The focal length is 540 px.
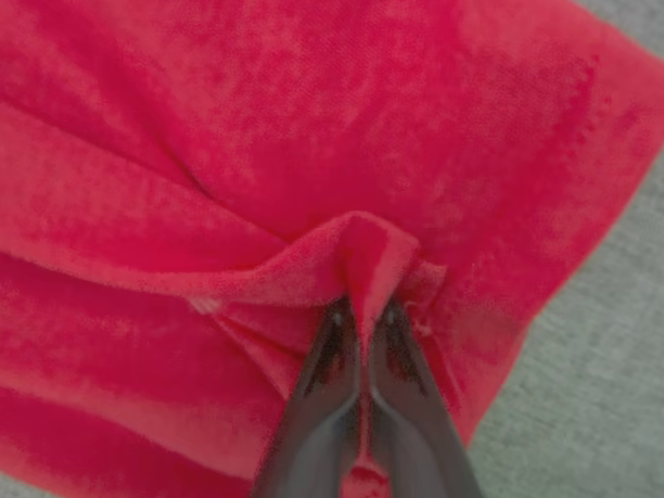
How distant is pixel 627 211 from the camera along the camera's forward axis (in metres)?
0.103

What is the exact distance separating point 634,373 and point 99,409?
107 mm

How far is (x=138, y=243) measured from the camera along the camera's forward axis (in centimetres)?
9.6

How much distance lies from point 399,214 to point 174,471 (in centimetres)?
6.7

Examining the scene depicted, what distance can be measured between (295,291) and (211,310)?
16 mm

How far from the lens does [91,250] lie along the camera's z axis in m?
0.095

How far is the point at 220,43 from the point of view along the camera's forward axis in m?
0.098

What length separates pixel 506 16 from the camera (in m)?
0.095

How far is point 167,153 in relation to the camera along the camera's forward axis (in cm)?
9.8

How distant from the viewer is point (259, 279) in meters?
0.096

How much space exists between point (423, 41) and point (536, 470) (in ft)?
0.288

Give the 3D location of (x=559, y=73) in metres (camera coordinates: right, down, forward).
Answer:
(0.041, -0.032, 0.096)

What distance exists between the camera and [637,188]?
4.06 inches

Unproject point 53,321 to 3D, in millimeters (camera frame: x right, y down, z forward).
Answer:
(-50, 13, 98)

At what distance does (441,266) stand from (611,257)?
3.5 centimetres

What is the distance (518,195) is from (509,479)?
0.058 metres

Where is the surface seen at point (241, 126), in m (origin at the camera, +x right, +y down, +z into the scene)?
(-0.016, -0.022, 0.098)

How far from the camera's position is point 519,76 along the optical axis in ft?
0.316
